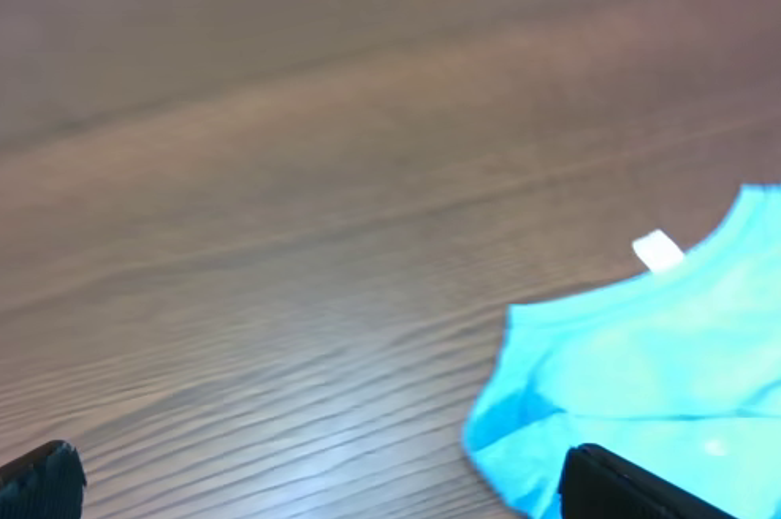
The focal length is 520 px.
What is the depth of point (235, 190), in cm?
40.7
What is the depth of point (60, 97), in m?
0.417
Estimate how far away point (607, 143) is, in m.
0.390
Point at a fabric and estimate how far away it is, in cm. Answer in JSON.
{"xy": [664, 366], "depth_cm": 31.5}
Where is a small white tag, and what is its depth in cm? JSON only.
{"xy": [658, 250], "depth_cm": 34.7}
